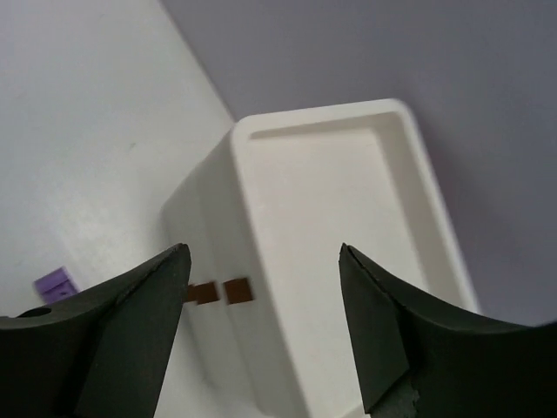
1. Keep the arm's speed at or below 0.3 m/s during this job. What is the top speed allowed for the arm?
0.3 m/s
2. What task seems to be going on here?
Possibly sorting bricks into a bin
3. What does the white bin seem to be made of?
It seems to be made of plastic.
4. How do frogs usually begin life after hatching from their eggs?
Most frogs begin life as tadpoles that live in water.
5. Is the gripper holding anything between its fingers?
No, the gripper's fingers are open and nothing seems to be held between them.
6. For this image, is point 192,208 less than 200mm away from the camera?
no
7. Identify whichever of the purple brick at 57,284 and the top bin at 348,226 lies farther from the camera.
purple brick
